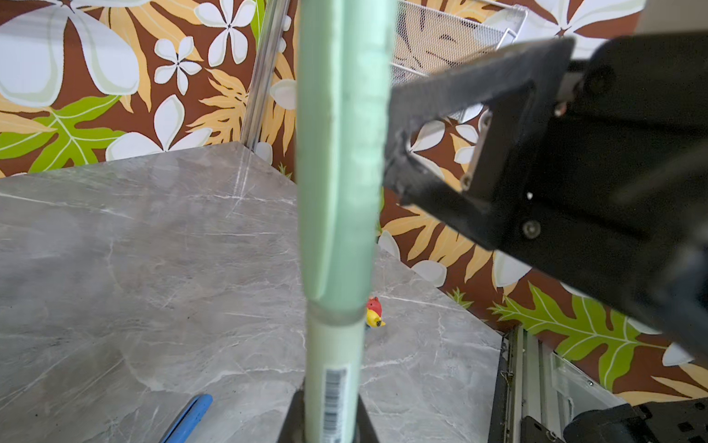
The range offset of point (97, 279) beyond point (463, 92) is 255mm.
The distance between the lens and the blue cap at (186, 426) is 266mm.
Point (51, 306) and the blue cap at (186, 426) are 193mm apart.
